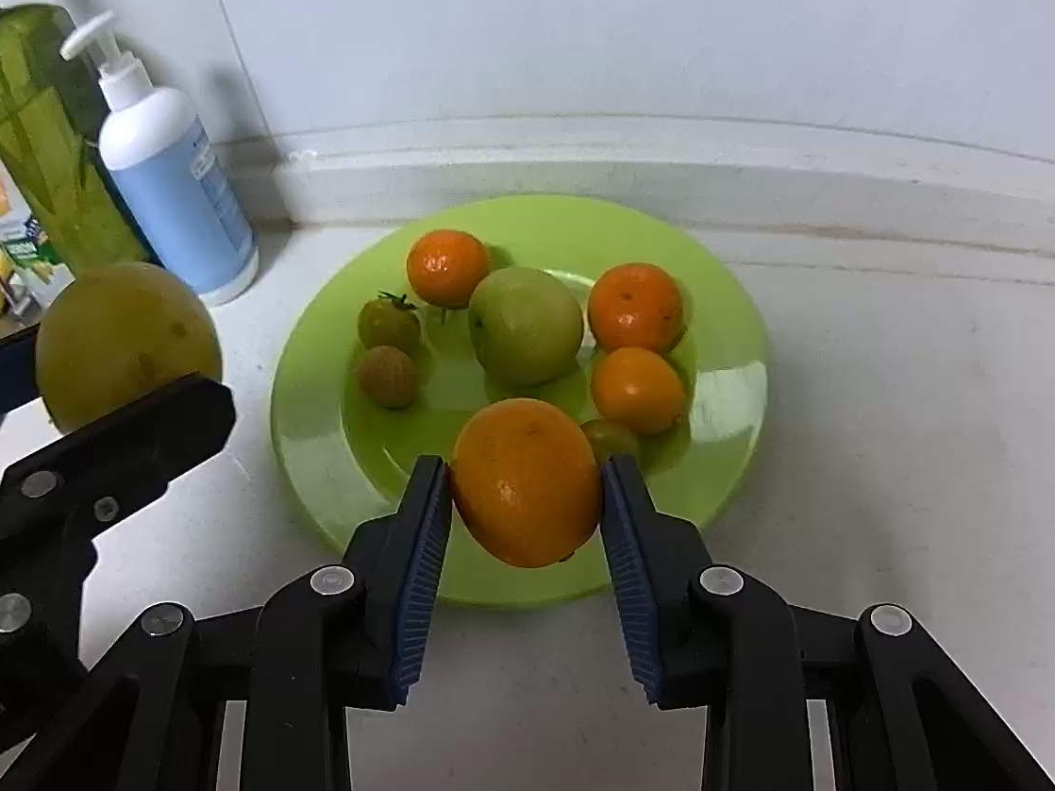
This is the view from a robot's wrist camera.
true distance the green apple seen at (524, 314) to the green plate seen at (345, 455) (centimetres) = 9.6
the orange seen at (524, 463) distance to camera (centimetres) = 11.1
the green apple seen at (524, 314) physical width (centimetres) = 4.6
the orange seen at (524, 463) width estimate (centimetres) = 3.0
